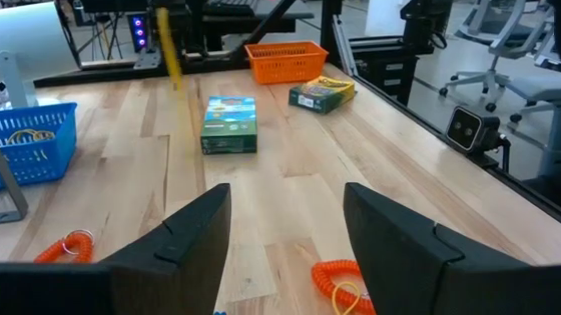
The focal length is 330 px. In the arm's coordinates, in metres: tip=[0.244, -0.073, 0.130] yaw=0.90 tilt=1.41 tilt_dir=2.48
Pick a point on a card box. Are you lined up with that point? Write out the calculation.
Card box: at (228, 124)
Going straight down, the gripper lands: below the picture
Offset right in the picture ~ -0.057 m
Offset up in the picture ~ 0.306 m
Picture right, in the arm's axes = (cos(yaw), sin(yaw)) = (cos(0.90), sin(0.90)) = (0.622, 0.783)
Picture up, in the arm's axes = (-sin(yaw), cos(yaw)) = (-0.783, 0.622)
Move = offset right * picture right + offset up * picture up = -0.057 * (0.622, 0.783) + 0.306 * (-0.783, 0.622) = (-0.275, 0.146) m
Target = tip + move = (0.244, -0.073) + (-0.275, 0.146) = (-0.031, 0.073) m
Distance to move = sqrt((-0.275)**2 + 0.146**2) = 0.311 m
Lined up (within 0.02 m)? 0.311 >= 0.02, so no
